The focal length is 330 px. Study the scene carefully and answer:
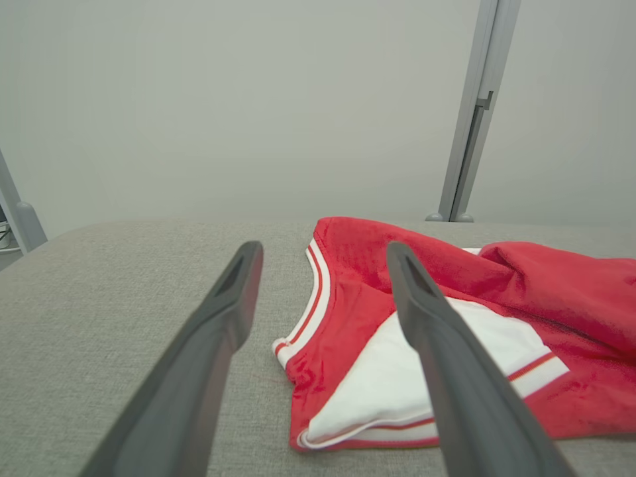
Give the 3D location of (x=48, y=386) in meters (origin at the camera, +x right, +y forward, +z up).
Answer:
(-0.178, 0.217, -0.098)

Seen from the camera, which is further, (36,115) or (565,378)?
(36,115)

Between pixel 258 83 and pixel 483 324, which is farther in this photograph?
pixel 258 83

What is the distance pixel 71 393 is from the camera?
0.212 meters

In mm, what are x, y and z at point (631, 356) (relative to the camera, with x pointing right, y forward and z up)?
(211, 204, -80)

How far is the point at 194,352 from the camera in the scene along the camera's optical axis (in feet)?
0.223

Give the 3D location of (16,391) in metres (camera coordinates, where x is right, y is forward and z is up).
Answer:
(-0.198, 0.214, -0.101)

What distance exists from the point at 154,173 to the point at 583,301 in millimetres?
753

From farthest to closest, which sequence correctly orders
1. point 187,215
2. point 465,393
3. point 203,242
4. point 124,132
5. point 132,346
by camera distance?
point 187,215, point 124,132, point 203,242, point 132,346, point 465,393

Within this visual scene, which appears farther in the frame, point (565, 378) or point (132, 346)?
point (132, 346)

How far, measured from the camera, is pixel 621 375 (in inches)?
7.95

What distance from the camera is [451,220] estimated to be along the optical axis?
0.733m

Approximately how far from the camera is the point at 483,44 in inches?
21.58

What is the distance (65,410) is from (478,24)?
72.5cm

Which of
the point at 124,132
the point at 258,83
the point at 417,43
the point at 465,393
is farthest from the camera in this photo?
the point at 124,132

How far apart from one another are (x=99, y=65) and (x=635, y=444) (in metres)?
0.855

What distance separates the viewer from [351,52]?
565 millimetres

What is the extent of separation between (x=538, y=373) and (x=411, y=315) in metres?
0.159

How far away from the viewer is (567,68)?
21.74 inches

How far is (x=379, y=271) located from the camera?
0.281m

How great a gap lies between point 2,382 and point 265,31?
1.924ft

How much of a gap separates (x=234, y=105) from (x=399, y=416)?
610mm

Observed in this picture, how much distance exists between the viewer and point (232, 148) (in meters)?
0.669
